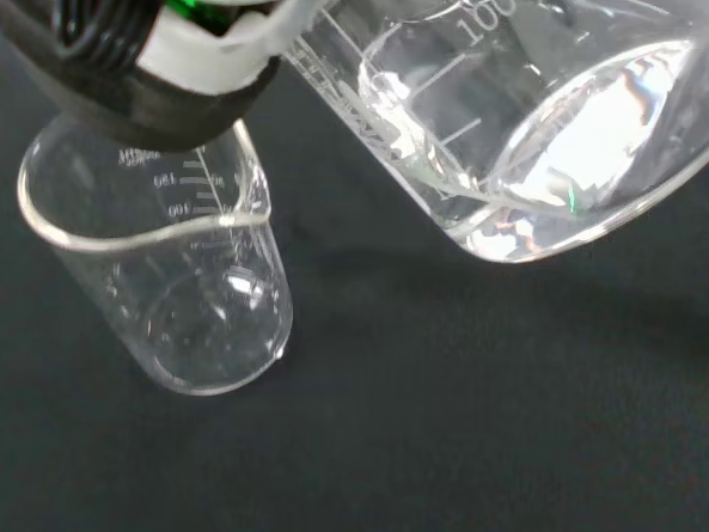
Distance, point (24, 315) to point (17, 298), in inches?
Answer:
My estimate is 0.4 in.
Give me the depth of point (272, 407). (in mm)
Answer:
Its depth is about 274 mm.
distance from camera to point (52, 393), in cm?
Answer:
Approximately 28.4 cm.
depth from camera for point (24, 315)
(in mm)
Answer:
306 mm from the camera.
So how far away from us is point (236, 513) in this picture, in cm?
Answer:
25.2 cm, roughly.
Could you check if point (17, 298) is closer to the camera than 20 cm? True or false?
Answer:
False
